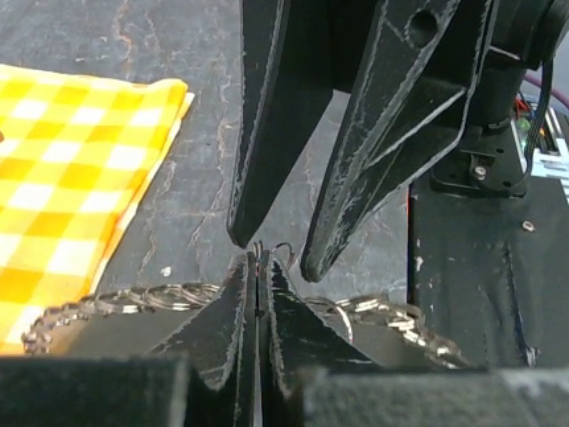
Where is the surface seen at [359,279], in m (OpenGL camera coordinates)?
(0.047, -0.041, -0.329)

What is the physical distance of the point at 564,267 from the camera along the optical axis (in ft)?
1.12

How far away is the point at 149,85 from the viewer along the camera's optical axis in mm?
461

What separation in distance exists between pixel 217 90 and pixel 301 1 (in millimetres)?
328

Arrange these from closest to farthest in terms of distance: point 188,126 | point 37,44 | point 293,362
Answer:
point 293,362 → point 188,126 → point 37,44

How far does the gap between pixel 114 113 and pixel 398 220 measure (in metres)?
0.25

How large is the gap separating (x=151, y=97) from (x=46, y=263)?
18.5 centimetres

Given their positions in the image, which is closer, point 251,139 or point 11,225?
point 251,139

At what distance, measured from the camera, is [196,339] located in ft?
0.29

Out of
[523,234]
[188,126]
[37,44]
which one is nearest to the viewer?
[523,234]

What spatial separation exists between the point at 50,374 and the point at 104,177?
0.36m

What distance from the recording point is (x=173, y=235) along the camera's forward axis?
0.34m

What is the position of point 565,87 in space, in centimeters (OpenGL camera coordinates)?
(27.3, 12.2, -50.5)

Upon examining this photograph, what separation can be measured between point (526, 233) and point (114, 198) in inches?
11.25

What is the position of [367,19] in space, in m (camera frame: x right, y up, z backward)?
(0.028, 0.065, -0.173)

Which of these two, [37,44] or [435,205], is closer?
[435,205]

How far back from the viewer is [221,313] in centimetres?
10.0

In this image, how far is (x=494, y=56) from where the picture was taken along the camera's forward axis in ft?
1.23

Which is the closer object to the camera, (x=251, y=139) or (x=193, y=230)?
(x=251, y=139)

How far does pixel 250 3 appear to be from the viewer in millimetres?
154

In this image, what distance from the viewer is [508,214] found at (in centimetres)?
37.4

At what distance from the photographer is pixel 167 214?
35.9cm

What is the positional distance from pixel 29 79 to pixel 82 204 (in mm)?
183
